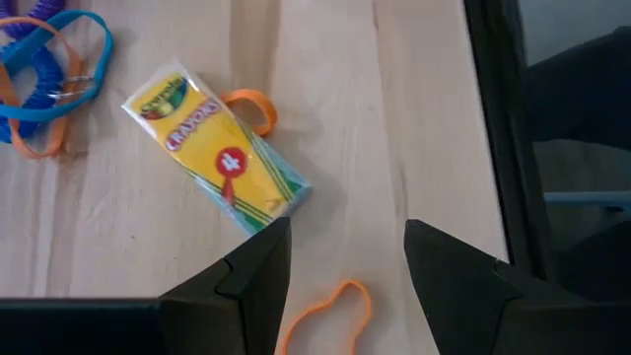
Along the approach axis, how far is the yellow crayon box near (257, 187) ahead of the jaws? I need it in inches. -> 1.7 inches.
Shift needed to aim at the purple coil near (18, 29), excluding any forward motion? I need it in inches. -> 7.0 inches left and 2.9 inches up.
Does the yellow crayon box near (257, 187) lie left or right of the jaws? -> Left.
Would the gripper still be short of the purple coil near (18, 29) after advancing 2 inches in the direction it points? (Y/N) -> Y.
